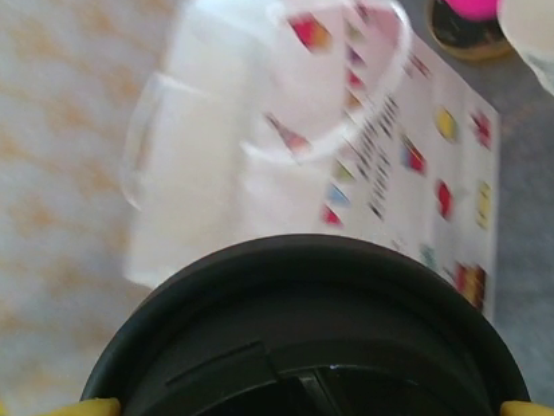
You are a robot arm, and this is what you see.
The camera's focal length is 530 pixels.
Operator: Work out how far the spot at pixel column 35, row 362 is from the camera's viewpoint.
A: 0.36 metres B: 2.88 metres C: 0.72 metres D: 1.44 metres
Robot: C
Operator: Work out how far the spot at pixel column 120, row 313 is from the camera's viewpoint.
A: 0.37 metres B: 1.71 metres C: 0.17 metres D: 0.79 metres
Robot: D
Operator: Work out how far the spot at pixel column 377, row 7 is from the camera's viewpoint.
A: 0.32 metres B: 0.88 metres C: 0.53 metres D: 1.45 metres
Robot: A
